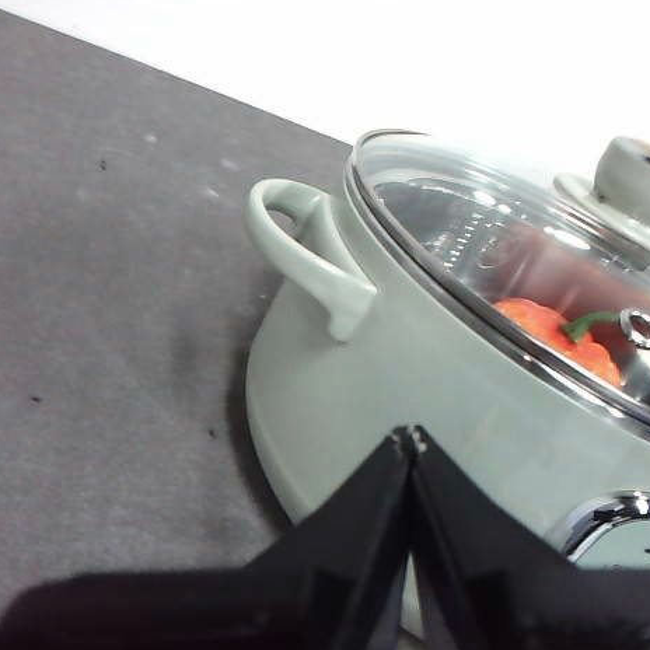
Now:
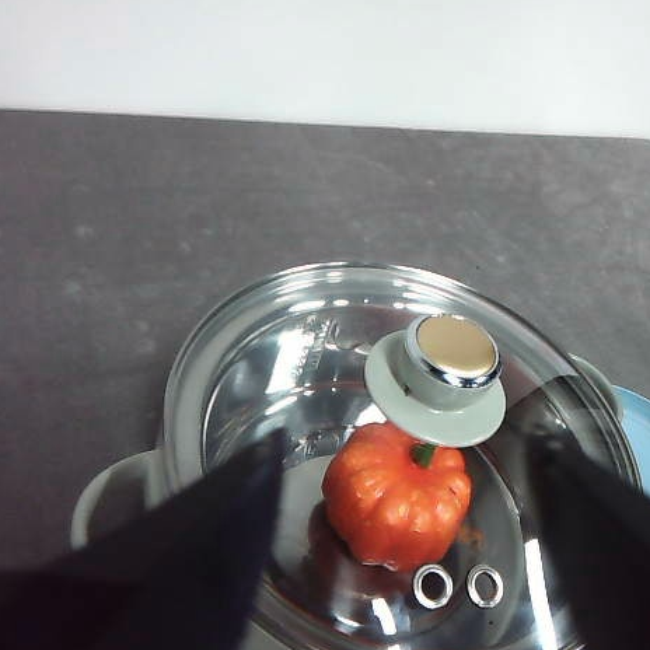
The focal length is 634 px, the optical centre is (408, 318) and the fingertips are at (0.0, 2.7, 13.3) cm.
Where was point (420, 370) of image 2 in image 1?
[634, 161]
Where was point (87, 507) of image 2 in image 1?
[264, 199]
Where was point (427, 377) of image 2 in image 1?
[641, 167]
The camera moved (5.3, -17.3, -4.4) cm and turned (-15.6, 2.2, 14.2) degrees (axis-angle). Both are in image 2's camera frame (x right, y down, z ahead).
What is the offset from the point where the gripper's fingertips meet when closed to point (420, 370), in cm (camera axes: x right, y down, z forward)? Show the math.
Match in image 1: (634, 161)
Lens distortion: small
With the camera's turn undone = (634, 161) rotated by (15.6, -2.2, -14.2) degrees = (561, -92)
Disparity in y = -92 - 370 = -462 px
Pixels from centre = -92 - 318 = -410 px
Depth = (focal length * move down - pixels from centre * move ahead) / disparity = (634 * (-17.3) - (-410) * (-4.4)) / (-462) = (-10968.2 - 1804) / (-462) = -12772.2 / (-462) = 27.6 cm
Right of the camera = (x - centre x) * depth / focal length = (420 - 408) * 27.6 / 634 = 0.5 cm
Down from the camera = (y - centre y) * depth / focal length = (370 - 318) * 27.6 / 634 = 2.3 cm
From the fingertips = (right, down, depth) - fingertips = (0.5, 2.3, 27.6) - (0.0, 2.7, 13.3) = (0.5, -0.4, 14.3) cm
Would closing now pinch that exact spot? no
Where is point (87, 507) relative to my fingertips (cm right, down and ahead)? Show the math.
Match in image 1: (264, 199)
Lens distortion: small
With the camera's turn undone = (264, 199) rotated by (15.6, -2.2, -14.2) degrees = (175, 53)
Disparity in y = 53 - 507 = -454 px
Pixels from centre = 53 - 318 = -265 px
Depth = (focal length * move down - pixels from centre * move ahead) / disparity = (634 * (-17.3) - (-265) * (-4.4)) / (-454) = (-10968.2 - 1166) / (-454) = -12134.2 / (-454) = 26.7 cm
Right of the camera = (x - centre x) * depth / focal length = (87 - 408) * 26.7 / 634 = -13.5 cm
Down from the camera = (y - centre y) * depth / focal length = (507 - 318) * 26.7 / 634 = 8.0 cm
From the fingertips = (right, down, depth) - fingertips = (-13.5, 8.0, 26.7) - (0.0, 2.7, 13.3) = (-13.5, 5.3, 13.4) cm
Would closing now pinch that exact spot? no
